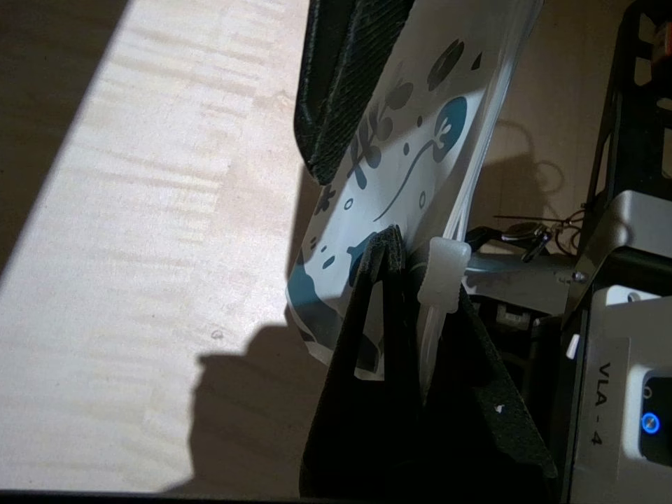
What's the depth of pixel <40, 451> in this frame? 196 mm
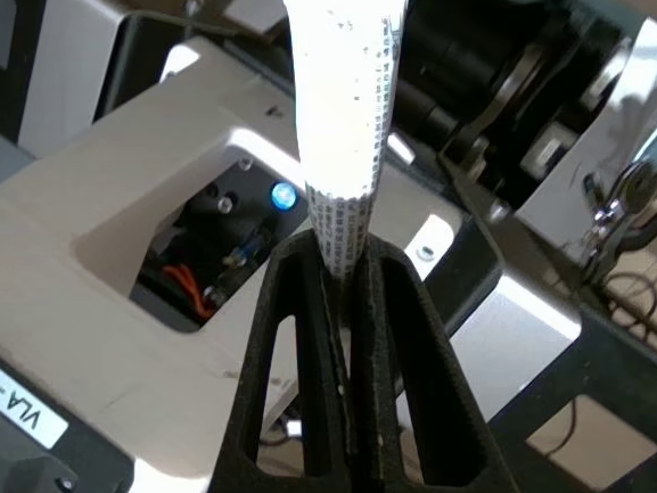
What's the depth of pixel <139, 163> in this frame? 342 mm
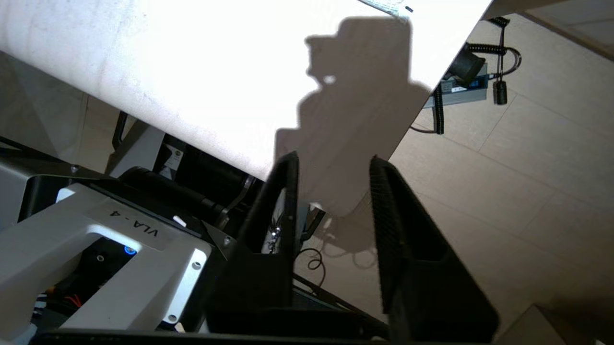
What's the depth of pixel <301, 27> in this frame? 194 mm
